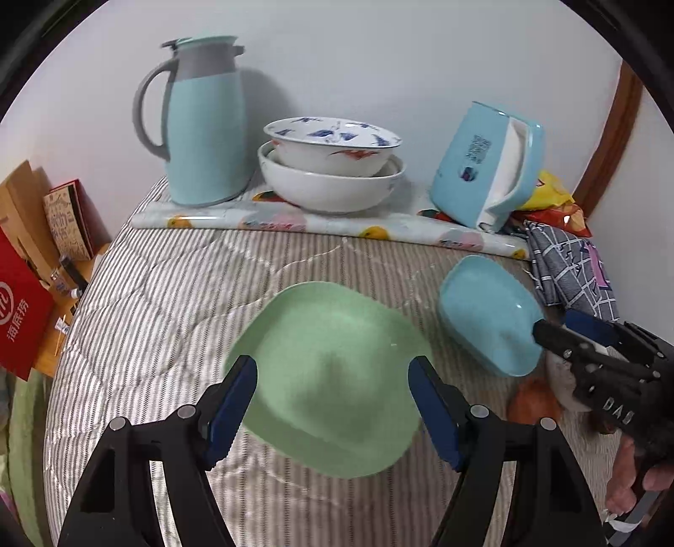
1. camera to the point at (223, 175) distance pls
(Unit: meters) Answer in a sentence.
The depth of the point at (223, 175) is 0.302 m.
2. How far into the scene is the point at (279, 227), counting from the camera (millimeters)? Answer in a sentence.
Measured from the camera, the point at (279, 227) is 295 mm away.
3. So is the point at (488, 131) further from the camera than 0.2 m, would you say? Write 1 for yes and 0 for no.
1
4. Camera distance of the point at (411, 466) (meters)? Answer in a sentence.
Looking through the camera, the point at (411, 466) is about 0.167 m away.
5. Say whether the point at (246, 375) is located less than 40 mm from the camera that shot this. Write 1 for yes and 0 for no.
0
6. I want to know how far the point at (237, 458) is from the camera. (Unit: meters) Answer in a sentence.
The point at (237, 458) has a depth from the camera of 0.157 m.
